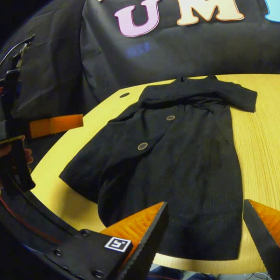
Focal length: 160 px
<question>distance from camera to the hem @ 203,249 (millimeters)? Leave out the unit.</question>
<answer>129</answer>
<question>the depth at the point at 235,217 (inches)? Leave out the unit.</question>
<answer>5.6</answer>
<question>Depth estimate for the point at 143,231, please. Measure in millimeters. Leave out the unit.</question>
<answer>96</answer>
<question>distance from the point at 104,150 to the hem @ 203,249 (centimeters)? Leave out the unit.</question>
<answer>29.8</answer>
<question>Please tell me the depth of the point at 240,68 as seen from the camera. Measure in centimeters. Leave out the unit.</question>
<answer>63.4</answer>
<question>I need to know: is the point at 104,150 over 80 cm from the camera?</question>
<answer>No</answer>
